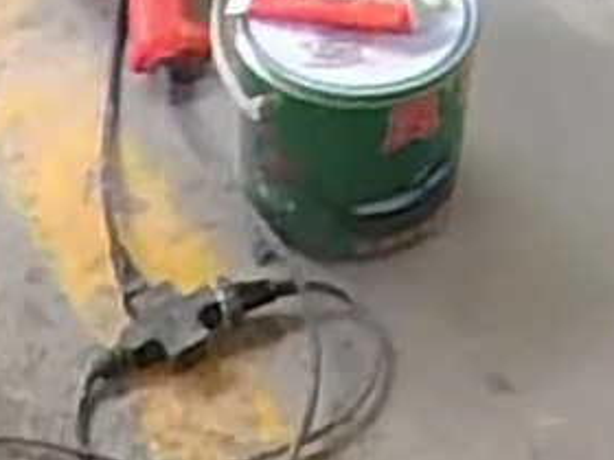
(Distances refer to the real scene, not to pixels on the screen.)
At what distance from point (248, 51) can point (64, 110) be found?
0.241 meters

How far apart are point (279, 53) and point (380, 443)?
0.258m

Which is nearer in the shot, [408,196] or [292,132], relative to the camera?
[292,132]

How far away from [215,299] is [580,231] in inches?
13.93

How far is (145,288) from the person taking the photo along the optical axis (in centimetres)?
102.4

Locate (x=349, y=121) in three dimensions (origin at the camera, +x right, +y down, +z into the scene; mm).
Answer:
(27, -68, 970)

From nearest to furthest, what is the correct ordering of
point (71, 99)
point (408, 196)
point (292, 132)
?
point (292, 132) → point (408, 196) → point (71, 99)

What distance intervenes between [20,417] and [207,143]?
0.885 ft

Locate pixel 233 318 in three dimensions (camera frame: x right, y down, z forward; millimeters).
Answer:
(-49, 60, 1026)

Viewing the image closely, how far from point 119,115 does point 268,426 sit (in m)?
0.305

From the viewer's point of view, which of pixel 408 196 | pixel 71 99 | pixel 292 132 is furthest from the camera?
pixel 71 99

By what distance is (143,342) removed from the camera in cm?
100.6

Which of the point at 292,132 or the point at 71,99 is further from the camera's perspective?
the point at 71,99

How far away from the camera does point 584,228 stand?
1.232 m

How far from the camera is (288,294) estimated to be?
1052mm

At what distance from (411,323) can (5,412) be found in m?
0.308

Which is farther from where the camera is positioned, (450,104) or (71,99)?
(71,99)

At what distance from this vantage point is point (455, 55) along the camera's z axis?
1.004 m

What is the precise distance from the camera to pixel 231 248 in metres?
1.089

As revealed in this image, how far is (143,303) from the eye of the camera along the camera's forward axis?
101.7cm

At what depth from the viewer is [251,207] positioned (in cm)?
108.6

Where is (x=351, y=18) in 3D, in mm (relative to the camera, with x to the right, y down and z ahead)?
(29, -139, 1016)

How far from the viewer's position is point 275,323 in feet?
3.411
